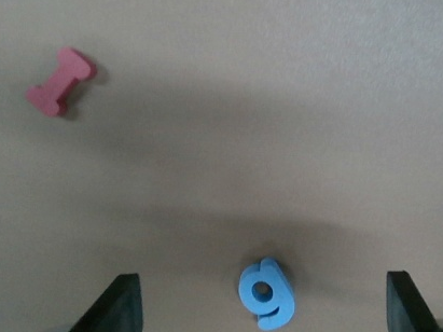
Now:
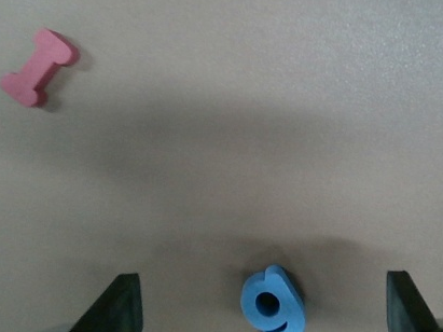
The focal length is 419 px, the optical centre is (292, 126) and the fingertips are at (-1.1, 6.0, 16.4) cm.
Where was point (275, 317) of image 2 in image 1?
[268, 303]
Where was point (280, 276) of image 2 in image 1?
[274, 267]
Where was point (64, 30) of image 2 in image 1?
[83, 49]
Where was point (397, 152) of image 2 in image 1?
[379, 149]
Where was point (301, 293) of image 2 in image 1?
[291, 281]
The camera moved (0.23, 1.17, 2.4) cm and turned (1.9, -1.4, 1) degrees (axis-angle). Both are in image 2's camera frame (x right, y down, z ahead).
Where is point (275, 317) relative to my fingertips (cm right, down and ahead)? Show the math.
In image 1: (268, 303)
Lens distortion: small
With the camera's turn undone = (268, 303) rotated by (-1.9, 1.4, -1) degrees = (281, 320)
Disparity in x = 281 − 275 = 6 px, too small to triangulate
Depth by eye ≈ 18.0 cm
Right of the camera = (x − centre x) × depth ÷ focal length = (275 − 292) × 18.0 ÷ 419 = -0.7 cm
Down from the camera = (y − centre y) × depth ÷ focal length = (317 − 126) × 18.0 ÷ 419 = 8.2 cm
Offset = (right, down, depth) − fingertips = (-0.7, 8.2, 18.0) − (-1.1, 6.0, 16.4) = (0.4, 2.2, 1.6) cm
Is that point where the fingertips would close? no
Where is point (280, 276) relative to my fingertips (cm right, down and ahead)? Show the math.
In image 1: (274, 267)
Lens distortion: small
With the camera's turn undone = (274, 267) rotated by (-1.9, 1.4, -1) degrees = (287, 283)
Disparity in x = 287 − 280 = 7 px, too small to triangulate
Depth by eye ≈ 17.8 cm
Right of the camera = (x − centre x) × depth ÷ focal length = (280 − 292) × 17.8 ÷ 419 = -0.5 cm
Down from the camera = (y − centre y) × depth ÷ focal length = (276 − 126) × 17.8 ÷ 419 = 6.4 cm
Offset = (right, down, depth) − fingertips = (-0.5, 6.4, 17.8) − (-1.1, 6.0, 16.4) = (0.6, 0.4, 1.4) cm
Is that point where the fingertips would close? maybe
